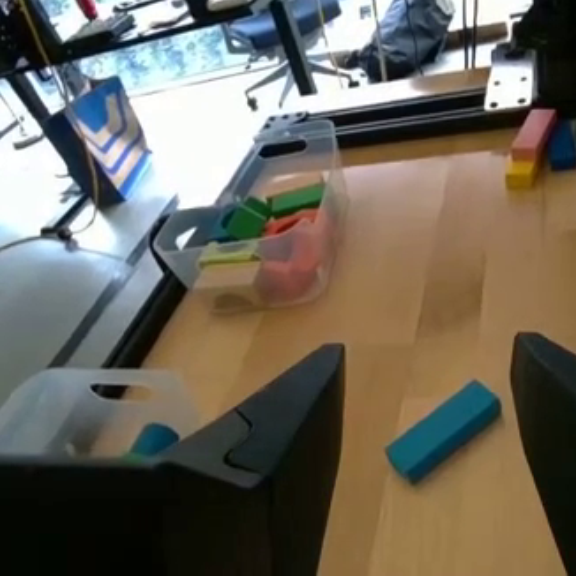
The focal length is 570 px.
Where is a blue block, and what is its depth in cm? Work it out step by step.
Position in the image: (442, 430)
Edge pixels: (394, 470), (492, 392)
Size in pixels = sqrt((492 - 394)**2 + (470 - 392)**2) = 125 px
Actual size ~ 7.9 cm
Distance = focal length * actual size / size in pixels = 570 * 7.9 / 125 = 36.0 cm
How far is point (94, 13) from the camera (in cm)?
229.2
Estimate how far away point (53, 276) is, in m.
2.413
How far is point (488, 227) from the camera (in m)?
0.511
